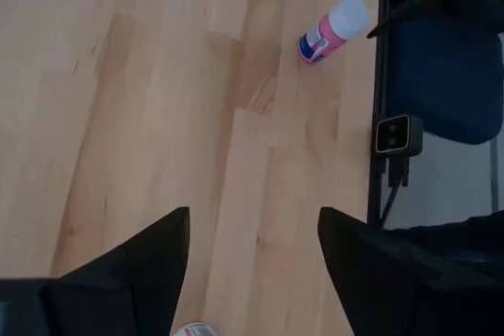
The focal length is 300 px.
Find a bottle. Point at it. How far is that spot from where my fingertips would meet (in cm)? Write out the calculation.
Where the fingertips would meet: pixel (257, 223), depth ≈ 11.0 cm
Bottle: pixel (344, 22), depth ≈ 30.5 cm
Ahead = object depth − fingertip depth = 30.5 − 11.0 = 19.5 cm
Right of the fingertips ≈ 10.7 cm
Down from the fingertips ≈ -16.9 cm
Straight-line distance = √(ahead² + right² + down²) = √(19.5² + 10.7² + (-16.9)²) = 27.9 cm
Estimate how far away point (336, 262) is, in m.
0.09
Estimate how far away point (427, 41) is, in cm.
86.3
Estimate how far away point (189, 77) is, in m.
0.32
